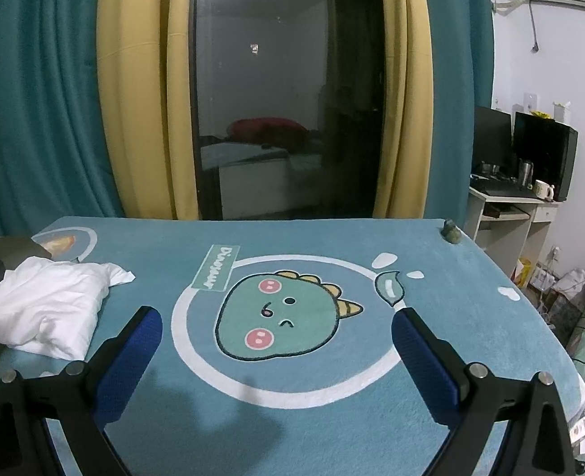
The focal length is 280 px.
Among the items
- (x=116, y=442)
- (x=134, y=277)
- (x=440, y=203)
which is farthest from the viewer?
(x=440, y=203)

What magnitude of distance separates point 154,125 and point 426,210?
963 millimetres

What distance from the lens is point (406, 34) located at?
0.68 m

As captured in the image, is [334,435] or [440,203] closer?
[334,435]

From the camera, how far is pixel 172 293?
1.347 feet

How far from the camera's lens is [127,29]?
1.451 feet

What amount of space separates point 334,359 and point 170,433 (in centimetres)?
20.3

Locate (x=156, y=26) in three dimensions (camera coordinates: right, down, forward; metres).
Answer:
(-0.343, -0.547, 0.486)

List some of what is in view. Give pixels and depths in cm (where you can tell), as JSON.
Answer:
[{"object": "white garment", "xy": [46, 307], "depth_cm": 26.0}, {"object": "dark glass door", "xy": [279, 91]}]

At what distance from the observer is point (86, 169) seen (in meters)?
0.58

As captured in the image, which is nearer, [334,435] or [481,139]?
[334,435]

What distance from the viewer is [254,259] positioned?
1.660 ft

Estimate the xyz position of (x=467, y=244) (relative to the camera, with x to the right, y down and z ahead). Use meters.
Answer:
(0.394, 0.016, 0.526)

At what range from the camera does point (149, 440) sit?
0.625ft

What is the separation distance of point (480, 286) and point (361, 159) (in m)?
0.85

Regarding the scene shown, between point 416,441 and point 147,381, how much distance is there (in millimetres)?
301

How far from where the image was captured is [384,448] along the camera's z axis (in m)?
0.19

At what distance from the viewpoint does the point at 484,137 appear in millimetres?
1112
